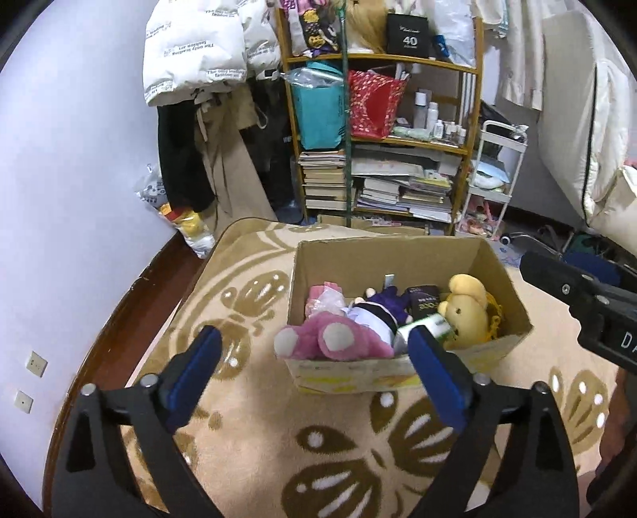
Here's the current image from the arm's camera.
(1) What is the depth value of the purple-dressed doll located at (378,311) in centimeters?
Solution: approximately 27.7 cm
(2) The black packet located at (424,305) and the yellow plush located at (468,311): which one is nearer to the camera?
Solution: the yellow plush
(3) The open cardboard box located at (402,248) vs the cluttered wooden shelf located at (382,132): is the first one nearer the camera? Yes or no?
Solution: yes
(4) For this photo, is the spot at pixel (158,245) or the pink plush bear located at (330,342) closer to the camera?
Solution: the pink plush bear located at (330,342)
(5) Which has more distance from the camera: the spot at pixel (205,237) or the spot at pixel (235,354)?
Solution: the spot at pixel (205,237)
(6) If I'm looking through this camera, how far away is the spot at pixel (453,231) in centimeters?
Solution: approximately 100.4 cm
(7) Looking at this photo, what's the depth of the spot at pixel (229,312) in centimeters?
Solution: approximately 36.4 cm
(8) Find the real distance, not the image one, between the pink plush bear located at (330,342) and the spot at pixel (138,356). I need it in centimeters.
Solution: approximately 105.2 cm
